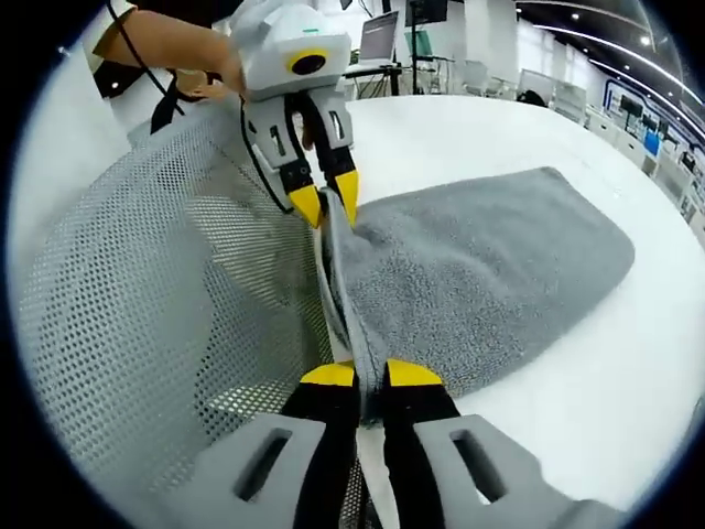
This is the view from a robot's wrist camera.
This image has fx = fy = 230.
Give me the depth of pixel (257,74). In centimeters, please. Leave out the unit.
10.5
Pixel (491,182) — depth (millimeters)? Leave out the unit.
231
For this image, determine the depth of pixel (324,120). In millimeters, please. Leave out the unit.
170
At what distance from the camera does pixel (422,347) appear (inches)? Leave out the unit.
5.3
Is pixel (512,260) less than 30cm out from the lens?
yep
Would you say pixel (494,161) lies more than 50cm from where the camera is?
nope
